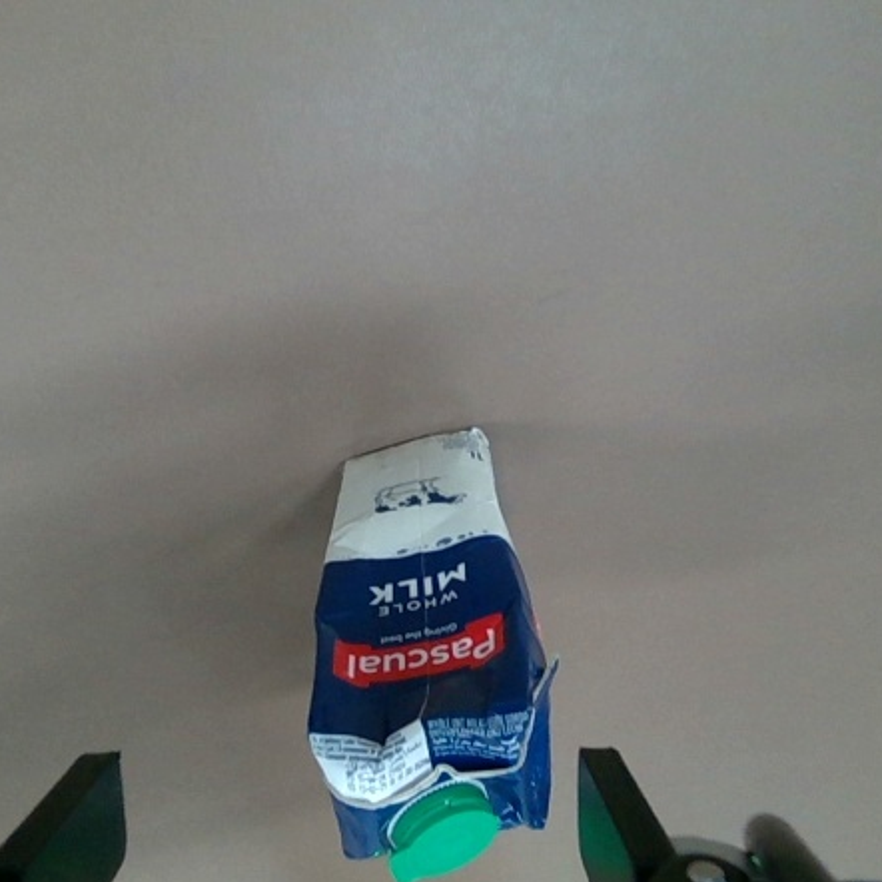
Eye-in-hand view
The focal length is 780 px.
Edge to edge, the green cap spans 33 mm.
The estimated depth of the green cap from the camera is 224 mm.
